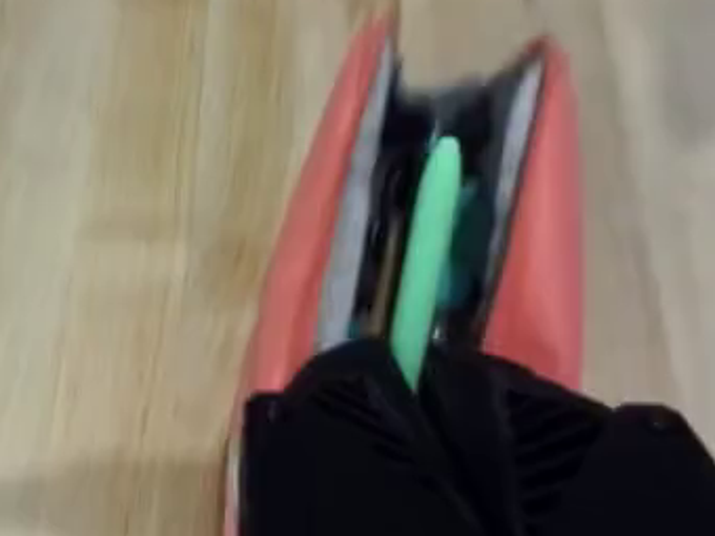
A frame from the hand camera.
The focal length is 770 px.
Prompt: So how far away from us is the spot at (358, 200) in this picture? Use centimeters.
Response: 20.6 centimeters

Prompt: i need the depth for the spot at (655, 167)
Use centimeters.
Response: 34.5 centimeters

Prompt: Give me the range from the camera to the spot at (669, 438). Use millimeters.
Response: 159 millimeters

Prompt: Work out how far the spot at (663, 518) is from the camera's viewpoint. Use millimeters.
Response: 140 millimeters

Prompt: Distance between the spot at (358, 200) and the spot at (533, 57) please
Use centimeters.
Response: 9.4 centimeters

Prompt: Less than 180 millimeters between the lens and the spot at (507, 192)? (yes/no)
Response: No

